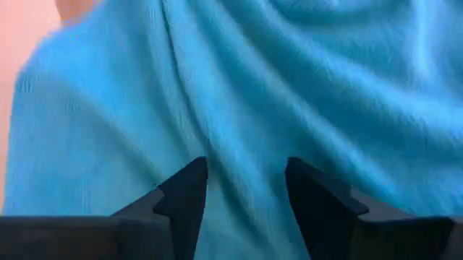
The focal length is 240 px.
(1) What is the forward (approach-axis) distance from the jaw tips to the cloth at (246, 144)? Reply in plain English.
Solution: The approach-axis offset between the TCP and the cloth at (246, 144) is 8 mm.
